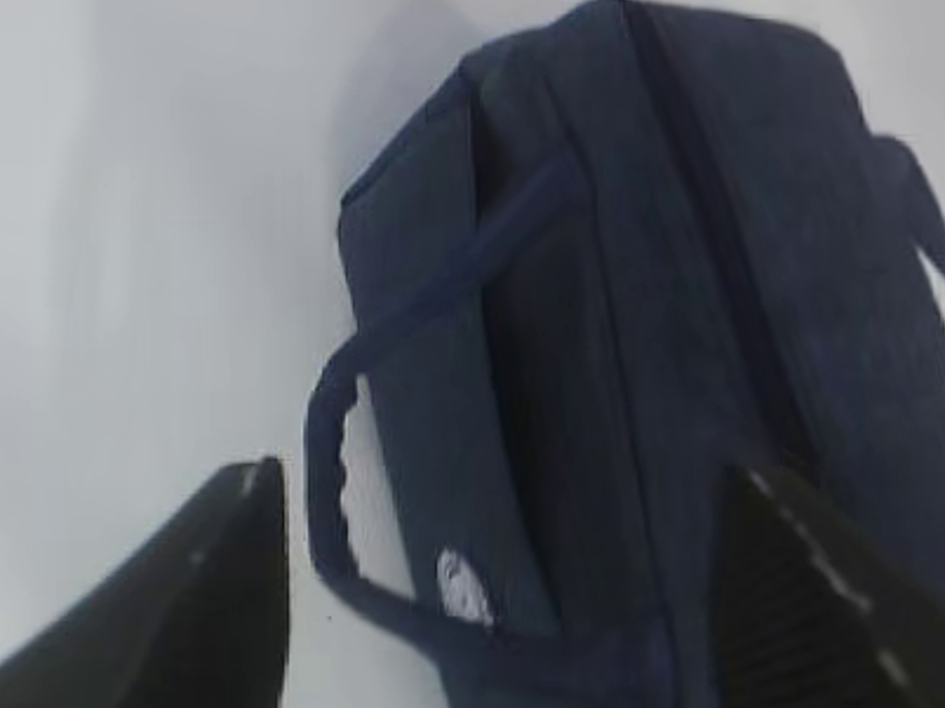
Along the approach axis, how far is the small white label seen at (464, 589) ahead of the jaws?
That'd be 19.1 centimeters.
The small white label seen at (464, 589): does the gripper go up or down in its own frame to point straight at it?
It's down in the gripper's frame.
